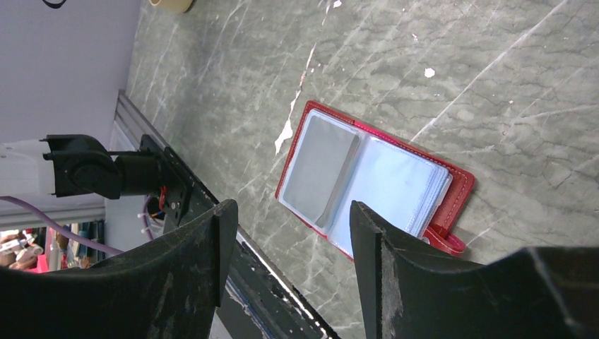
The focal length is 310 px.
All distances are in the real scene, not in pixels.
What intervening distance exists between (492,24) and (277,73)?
0.20 meters

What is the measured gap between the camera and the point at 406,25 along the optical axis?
225 mm

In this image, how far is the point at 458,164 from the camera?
0.20 metres

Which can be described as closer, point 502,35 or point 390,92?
point 502,35

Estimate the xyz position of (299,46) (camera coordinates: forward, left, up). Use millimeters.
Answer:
(300, 6, 119)

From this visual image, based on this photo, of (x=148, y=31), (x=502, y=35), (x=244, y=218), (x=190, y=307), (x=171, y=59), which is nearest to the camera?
(x=190, y=307)

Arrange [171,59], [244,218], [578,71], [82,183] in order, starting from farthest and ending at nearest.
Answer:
1. [171,59]
2. [82,183]
3. [244,218]
4. [578,71]

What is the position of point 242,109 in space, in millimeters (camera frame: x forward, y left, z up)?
(362, 74, 70)

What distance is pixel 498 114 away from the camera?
0.604 feet

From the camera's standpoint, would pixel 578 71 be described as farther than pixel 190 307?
Yes

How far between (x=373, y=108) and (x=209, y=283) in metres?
0.18

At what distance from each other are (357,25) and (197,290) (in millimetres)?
237

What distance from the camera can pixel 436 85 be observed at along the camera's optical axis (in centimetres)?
20.9

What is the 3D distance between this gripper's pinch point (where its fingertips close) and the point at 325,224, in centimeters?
11.9

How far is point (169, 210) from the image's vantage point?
475mm

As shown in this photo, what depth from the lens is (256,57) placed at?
0.35 meters

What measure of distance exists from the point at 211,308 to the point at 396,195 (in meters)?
0.15

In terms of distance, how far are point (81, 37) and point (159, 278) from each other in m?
0.70

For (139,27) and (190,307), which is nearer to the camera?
(190,307)

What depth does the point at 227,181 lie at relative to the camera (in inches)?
15.07

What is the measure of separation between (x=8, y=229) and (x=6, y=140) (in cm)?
18.8

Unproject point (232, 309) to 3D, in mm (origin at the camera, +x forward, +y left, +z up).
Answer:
(362, 86, -168)

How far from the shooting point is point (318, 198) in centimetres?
26.7

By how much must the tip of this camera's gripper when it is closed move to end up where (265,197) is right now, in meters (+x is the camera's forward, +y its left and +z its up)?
(0.182, 0.037, -0.013)

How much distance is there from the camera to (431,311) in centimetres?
5.7

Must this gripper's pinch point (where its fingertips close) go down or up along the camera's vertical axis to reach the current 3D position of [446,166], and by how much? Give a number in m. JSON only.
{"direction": "up", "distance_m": 0.020}

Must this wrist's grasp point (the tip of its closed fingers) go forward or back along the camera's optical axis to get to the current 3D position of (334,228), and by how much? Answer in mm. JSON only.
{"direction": "forward", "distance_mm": 107}
